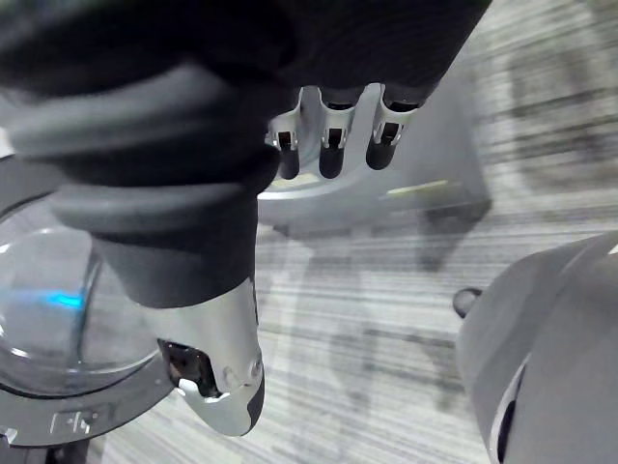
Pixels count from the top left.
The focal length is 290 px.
### Work out how far the spot at pixel (410, 324) is from the camera's viewpoint.
1: 1.016 metres 2: 0.570 metres 3: 1.812 metres
2: 0.570 metres

### If you measured straight from the spot at pixel (211, 217) to the spot at pixel (410, 324) with a ruler, what would you get?
1: 0.199 metres 2: 0.592 metres 3: 0.116 metres 4: 0.343 metres
2: 0.592 metres

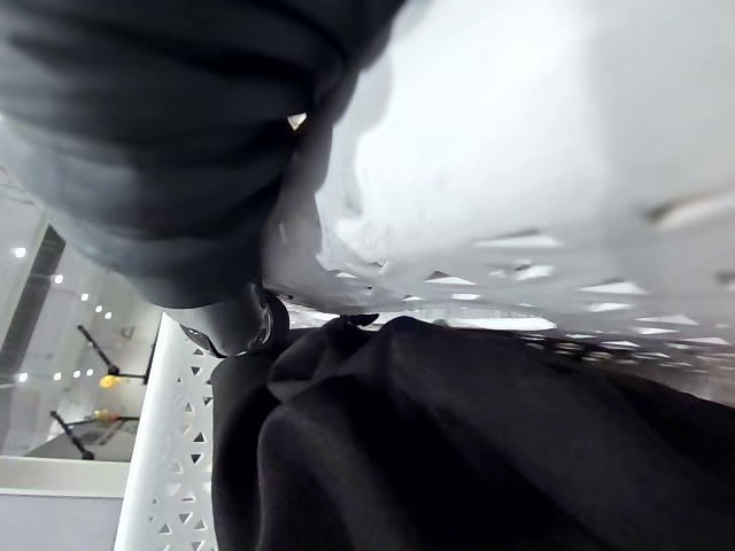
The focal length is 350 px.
### Work out how far the spot at pixel (557, 331) is from the camera's viewpoint.
1: 0.094 metres 2: 0.154 metres 3: 0.410 metres 4: 0.251 metres
1: 0.094 metres

### If you measured straight from the spot at pixel (634, 270) to the spot at pixel (432, 300) with a ruler, what would you get?
1: 0.042 metres 2: 0.020 metres
1: 0.042 metres

